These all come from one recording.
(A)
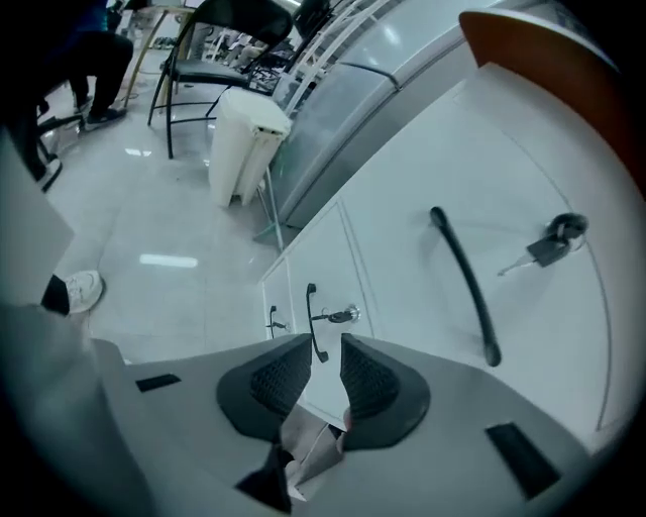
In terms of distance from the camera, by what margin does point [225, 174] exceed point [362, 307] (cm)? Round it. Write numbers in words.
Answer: Twenty-nine centimetres
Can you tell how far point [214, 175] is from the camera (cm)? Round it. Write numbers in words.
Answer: Forty-seven centimetres
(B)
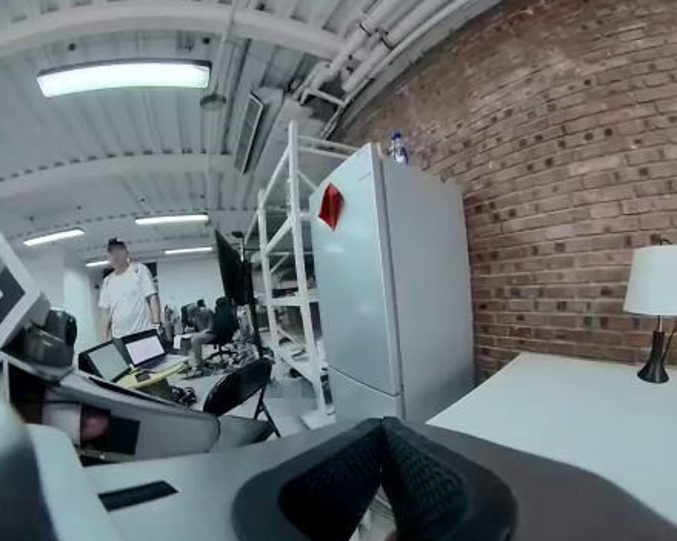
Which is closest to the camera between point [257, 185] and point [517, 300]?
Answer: Point [517, 300]
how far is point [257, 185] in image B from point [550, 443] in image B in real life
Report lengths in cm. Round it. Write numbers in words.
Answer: Four hundred thirty-nine centimetres
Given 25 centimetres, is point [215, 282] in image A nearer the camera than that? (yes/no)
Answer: No
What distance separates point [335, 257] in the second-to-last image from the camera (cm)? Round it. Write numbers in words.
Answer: Nineteen centimetres
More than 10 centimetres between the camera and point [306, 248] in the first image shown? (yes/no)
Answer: Yes
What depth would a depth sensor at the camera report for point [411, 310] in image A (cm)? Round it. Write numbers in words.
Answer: Eleven centimetres
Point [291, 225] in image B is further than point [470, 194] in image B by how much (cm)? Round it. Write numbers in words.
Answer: Twenty-two centimetres
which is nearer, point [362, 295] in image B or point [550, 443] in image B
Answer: Point [550, 443] in image B
